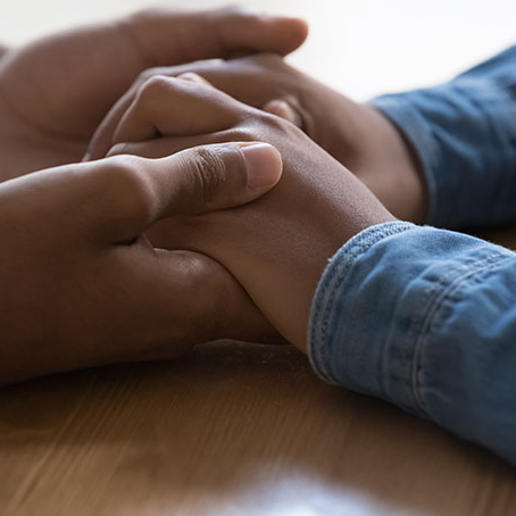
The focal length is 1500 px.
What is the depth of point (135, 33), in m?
0.809
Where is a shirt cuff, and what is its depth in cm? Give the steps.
Position in the image: (390, 306)
Opposite edges: (335, 383), (444, 231)
Size in the image = √((444 − 335)² + (383 − 231)²) = 187 px
Physical size ≈ 7.5 cm
Depth = focal length × physical size / size in the image = 1500 × 7.5 / 187 = 60.2 cm
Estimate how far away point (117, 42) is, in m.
0.810
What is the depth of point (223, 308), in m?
0.654
